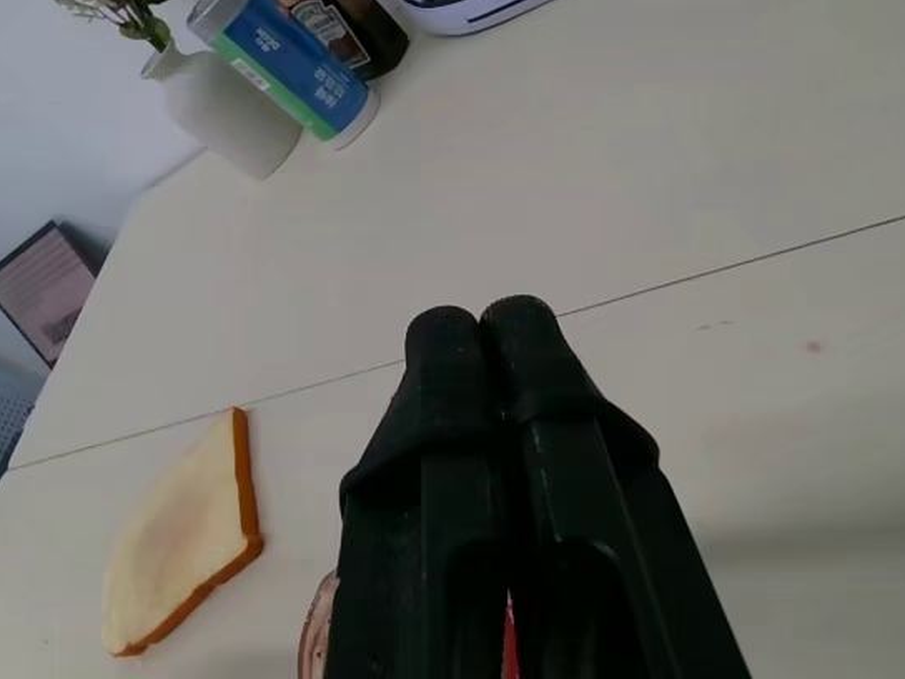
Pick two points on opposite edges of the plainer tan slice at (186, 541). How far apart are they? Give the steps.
Real span ~ 13.7 cm
Edges: (101, 635), (252, 470)
Span in pixels = sqrt((252 - 101)**2 + (635 - 470)**2) = 224 px
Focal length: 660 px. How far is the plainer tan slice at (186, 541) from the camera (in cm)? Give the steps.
Distance = focal length * real span / span in pixels = 660 * 13.7 / 224 = 40.4 cm
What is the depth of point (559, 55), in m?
0.403
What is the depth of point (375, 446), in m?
0.070
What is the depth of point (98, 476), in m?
0.534
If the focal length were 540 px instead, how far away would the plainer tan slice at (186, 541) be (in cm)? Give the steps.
Distance = focal length * real span / span in pixels = 540 * 13.7 / 224 = 33.0 cm
